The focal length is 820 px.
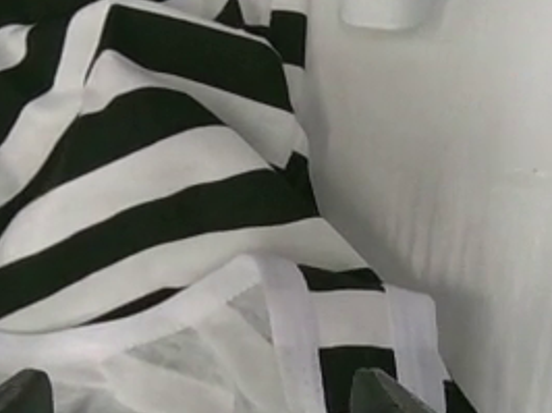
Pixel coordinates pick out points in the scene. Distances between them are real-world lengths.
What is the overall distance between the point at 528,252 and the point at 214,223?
10.5 cm

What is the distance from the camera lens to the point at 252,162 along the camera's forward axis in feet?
0.86

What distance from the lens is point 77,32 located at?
0.998 feet

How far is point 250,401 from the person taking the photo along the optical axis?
0.905 ft

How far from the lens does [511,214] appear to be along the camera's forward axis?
279mm

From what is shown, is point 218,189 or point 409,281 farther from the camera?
point 409,281

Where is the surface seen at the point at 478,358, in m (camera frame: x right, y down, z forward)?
(0.068, 0.052, 0.278)

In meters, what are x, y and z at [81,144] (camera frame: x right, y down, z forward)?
(-0.066, -0.021, 0.275)

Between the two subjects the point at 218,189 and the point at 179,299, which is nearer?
the point at 218,189

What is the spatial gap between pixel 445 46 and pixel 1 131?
0.570 ft

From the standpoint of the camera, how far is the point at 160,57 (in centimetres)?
28.3

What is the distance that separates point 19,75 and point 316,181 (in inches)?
4.98

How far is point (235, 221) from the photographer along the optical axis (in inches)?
10.65

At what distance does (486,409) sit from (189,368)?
0.348 feet

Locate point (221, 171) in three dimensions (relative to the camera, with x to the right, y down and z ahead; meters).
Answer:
(-0.018, -0.011, 0.263)

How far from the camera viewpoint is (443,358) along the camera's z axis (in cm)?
28.2

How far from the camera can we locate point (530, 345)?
0.895ft

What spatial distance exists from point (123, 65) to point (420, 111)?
10.4cm

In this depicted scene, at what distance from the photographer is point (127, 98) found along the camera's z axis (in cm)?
26.8

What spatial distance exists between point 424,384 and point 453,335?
0.07 m
